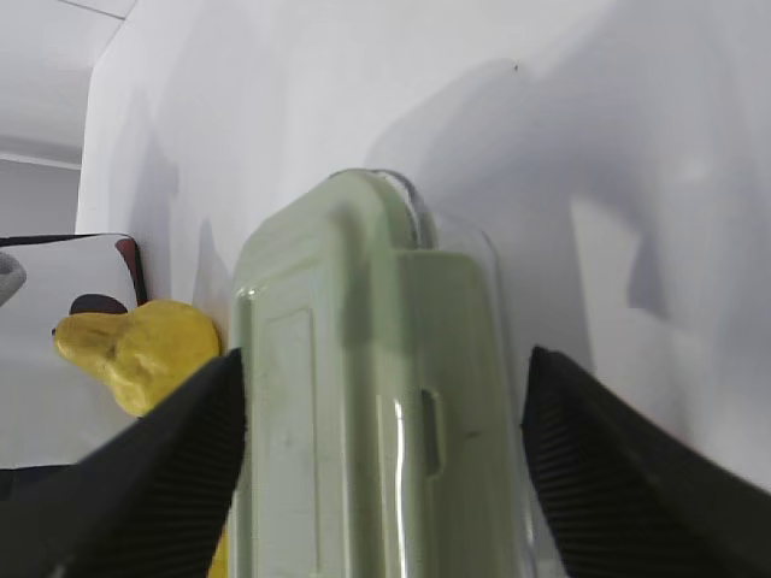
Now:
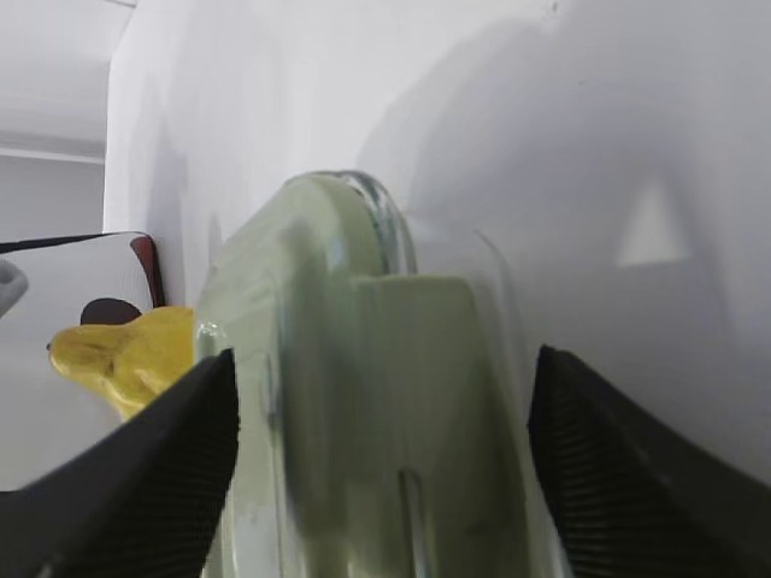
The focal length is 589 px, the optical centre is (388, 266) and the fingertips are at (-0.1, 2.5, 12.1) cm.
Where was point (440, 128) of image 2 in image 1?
[436, 145]
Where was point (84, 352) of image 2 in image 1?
[88, 337]
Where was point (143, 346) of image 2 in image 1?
[143, 333]
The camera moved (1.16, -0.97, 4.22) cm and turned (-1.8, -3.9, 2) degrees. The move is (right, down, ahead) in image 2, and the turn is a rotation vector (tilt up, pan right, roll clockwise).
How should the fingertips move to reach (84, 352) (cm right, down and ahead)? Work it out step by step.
In image 1: (88, 337)
Lens distortion: small
With the camera's turn undone = (88, 337) rotated by (1.8, 3.9, -2) degrees = (140, 326)
Disparity in x = 140 - 84 = 56 px
Pixels from centre = 140 - 388 = -248 px
Depth = (focal length * move right - pixels from centre * move ahead) / disparity = (589 * 1.16 - (-248) * 4.22) / 56 = (683.24 - (-1046.56)) / 56 = 1729.8 / 56 = 30.9 cm
Right of the camera ~ -15.7 cm
Down from the camera ~ 4.4 cm
Offset = (right, down, depth) - fingertips = (-15.7, 4.4, 30.9) - (-0.1, 2.5, 12.1) = (-15.6, 1.9, 18.8) cm
Is that point where the fingertips would close? no
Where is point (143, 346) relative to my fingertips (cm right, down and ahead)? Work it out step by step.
In image 1: (143, 333)
Lens distortion: small
With the camera's turn undone = (143, 333) rotated by (1.8, 3.9, -2) degrees = (192, 320)
Disparity in x = 192 - 143 = 49 px
Pixels from centre = 192 - 388 = -196 px
Depth = (focal length * move right - pixels from centre * move ahead) / disparity = (589 * 1.16 - (-196) * 4.22) / 49 = (683.24 - (-827.12)) / 49 = 1510.36 / 49 = 30.8 cm
Right of the camera = (x - centre x) * depth / focal length = (143 - 388) * 30.8 / 589 = -12.8 cm
Down from the camera = (y - centre y) * depth / focal length = (346 - 266) * 30.8 / 589 = 4.2 cm
Offset = (right, down, depth) - fingertips = (-12.8, 4.2, 30.8) - (-0.1, 2.5, 12.1) = (-12.7, 1.7, 18.7) cm
Is that point where the fingertips would close? no
